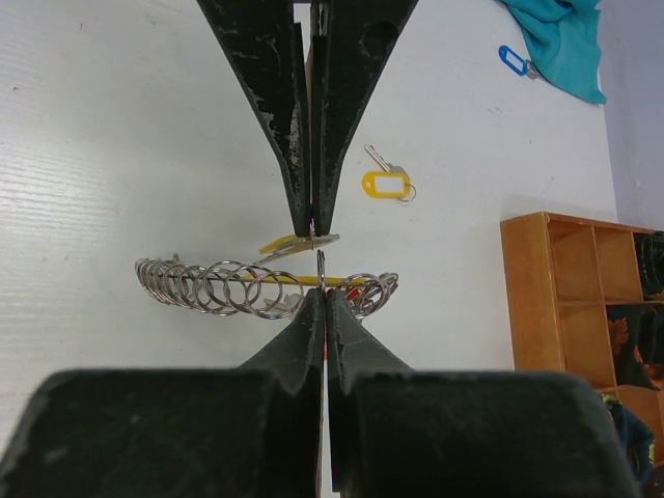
Compute the depth of the spot at pixel (452, 51) in camera coordinates. I need it in mm. No need to be exact.

426

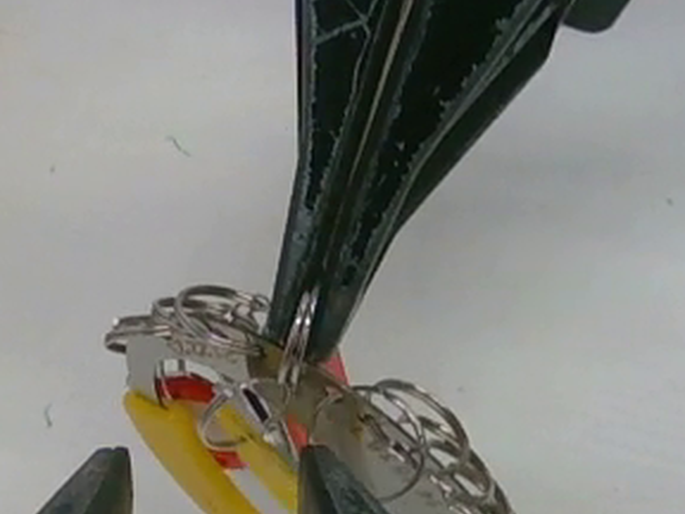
Compute the depth of the spot at pixel (543, 10) in camera coordinates. I need it in mm. No need to be exact.

172

